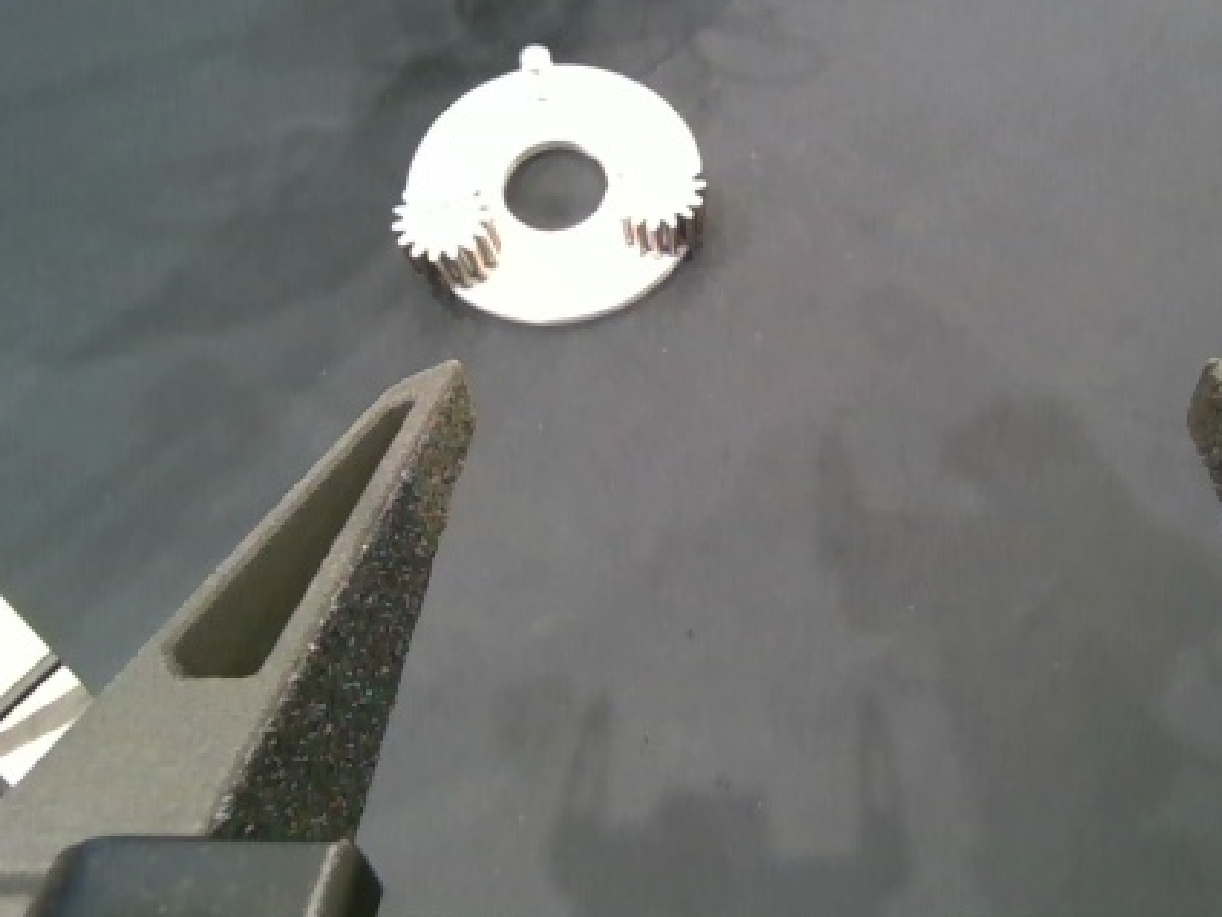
Query: From this photo, how wide is the disc? I need it in m. Just the number.
Result: 0.138
Query: I want to know how far the disc is from the camera. I need it in m. Just the number.
Result: 0.446
